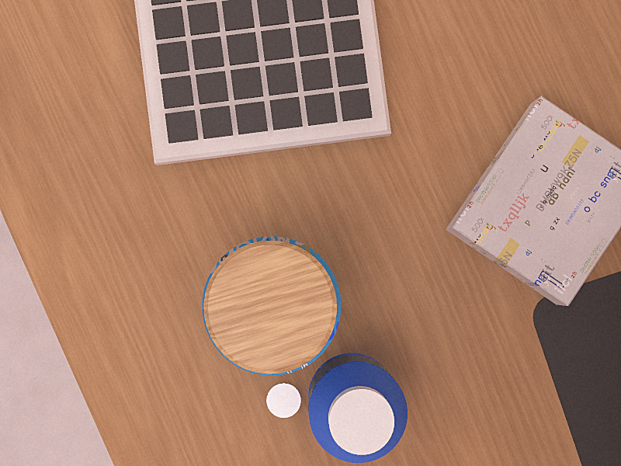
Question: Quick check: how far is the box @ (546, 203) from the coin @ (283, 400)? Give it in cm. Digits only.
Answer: 17.7

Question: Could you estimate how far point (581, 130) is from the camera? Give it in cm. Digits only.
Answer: 55.6

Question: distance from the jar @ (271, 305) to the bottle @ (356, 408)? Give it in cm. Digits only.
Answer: 6.9

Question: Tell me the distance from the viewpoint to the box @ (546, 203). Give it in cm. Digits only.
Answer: 55.4

